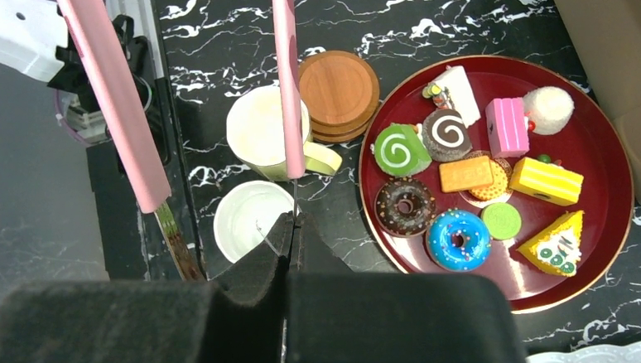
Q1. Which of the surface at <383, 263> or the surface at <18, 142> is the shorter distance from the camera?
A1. surface at <383, 263>

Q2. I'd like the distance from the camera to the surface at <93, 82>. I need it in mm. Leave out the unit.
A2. 112

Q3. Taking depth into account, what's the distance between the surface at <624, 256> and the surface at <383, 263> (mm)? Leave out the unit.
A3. 269

